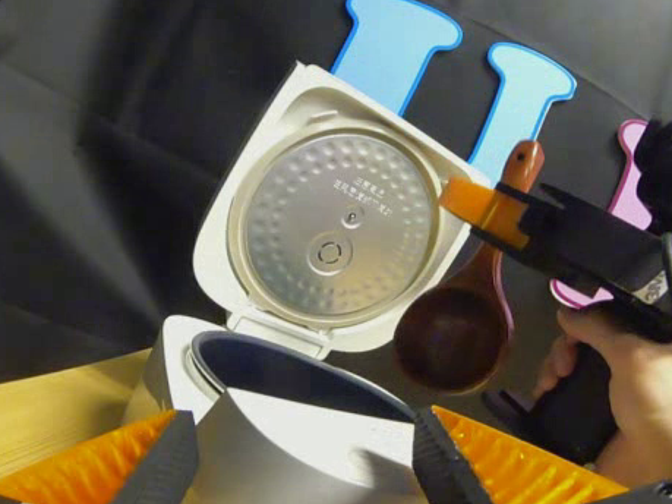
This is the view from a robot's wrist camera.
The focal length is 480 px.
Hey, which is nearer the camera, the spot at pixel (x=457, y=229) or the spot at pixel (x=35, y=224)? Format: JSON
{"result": "spot at pixel (x=457, y=229)"}
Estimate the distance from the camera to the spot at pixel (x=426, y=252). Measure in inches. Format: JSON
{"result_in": 17.7}
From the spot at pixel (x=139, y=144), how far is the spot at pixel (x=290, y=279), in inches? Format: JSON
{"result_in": 13.9}
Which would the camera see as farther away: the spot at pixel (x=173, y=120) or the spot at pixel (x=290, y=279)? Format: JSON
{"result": "spot at pixel (x=173, y=120)"}
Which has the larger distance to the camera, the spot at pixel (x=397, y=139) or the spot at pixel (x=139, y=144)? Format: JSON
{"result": "spot at pixel (x=139, y=144)"}
